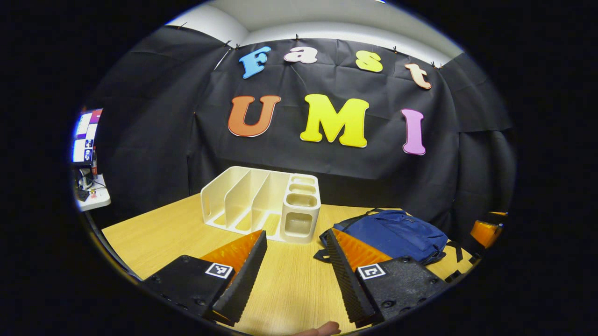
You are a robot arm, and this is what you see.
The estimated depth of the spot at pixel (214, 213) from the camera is 406 millimetres.
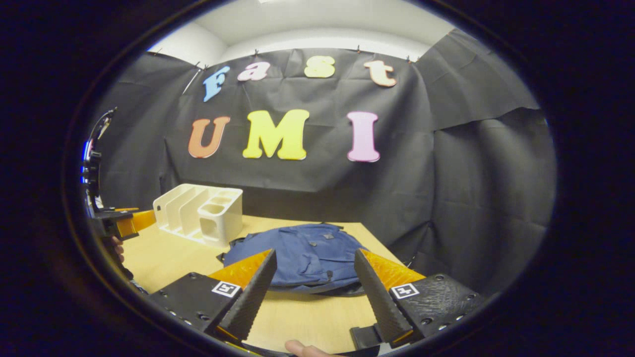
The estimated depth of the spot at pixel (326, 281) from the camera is 259 millimetres.
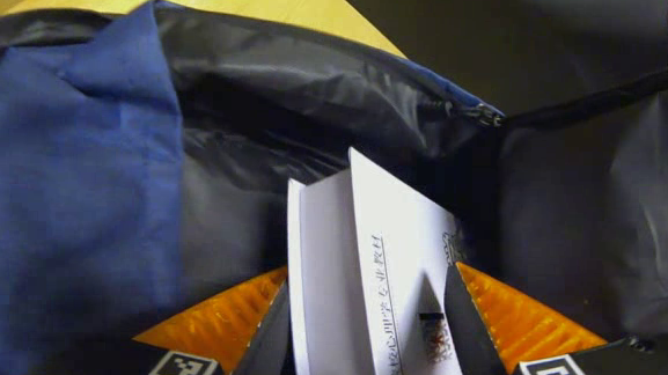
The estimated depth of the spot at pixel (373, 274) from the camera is 119 millimetres.
